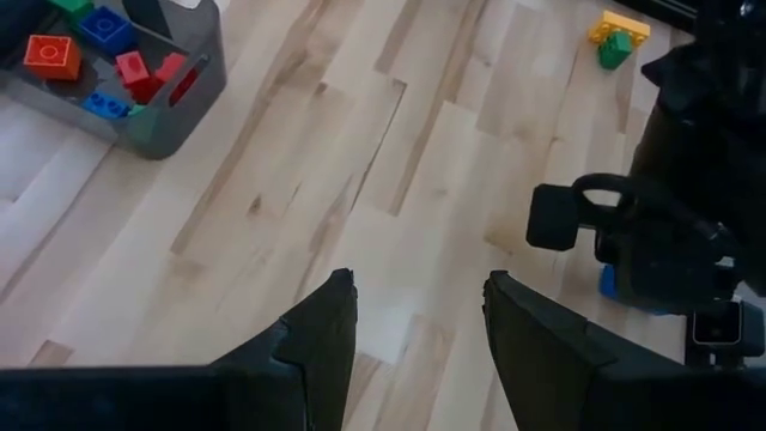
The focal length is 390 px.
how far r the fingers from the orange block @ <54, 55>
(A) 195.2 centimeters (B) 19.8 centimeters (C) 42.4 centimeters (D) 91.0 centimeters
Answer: (C)
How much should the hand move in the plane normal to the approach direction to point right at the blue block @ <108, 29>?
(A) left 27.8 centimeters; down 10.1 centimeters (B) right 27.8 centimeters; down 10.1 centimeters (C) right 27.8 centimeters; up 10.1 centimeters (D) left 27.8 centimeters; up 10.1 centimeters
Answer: (D)
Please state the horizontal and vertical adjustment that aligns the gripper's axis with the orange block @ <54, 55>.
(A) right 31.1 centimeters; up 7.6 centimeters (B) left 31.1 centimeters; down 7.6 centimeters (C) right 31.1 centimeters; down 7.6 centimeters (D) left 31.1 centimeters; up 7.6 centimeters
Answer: (D)
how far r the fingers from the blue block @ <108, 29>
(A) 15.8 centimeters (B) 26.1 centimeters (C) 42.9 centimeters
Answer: (C)
